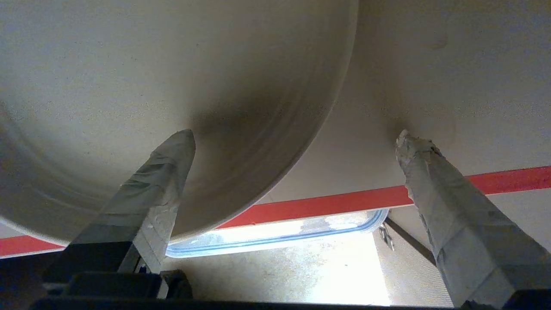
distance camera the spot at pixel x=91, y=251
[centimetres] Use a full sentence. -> From the viewpoint of this photo, the spot at pixel x=91, y=251 is 7 centimetres away.
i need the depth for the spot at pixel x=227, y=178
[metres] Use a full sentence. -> Measured from the camera, the spot at pixel x=227, y=178 is 0.13 metres away.
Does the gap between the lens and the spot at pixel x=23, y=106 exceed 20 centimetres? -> no
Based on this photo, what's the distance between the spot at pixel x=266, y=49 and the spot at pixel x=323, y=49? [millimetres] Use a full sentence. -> The 3D distance between the spot at pixel x=266, y=49 and the spot at pixel x=323, y=49 comes to 29 millimetres.
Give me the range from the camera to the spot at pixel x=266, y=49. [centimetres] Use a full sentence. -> The camera is separated from the spot at pixel x=266, y=49 by 13 centimetres.
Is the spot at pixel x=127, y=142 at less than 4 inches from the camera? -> no
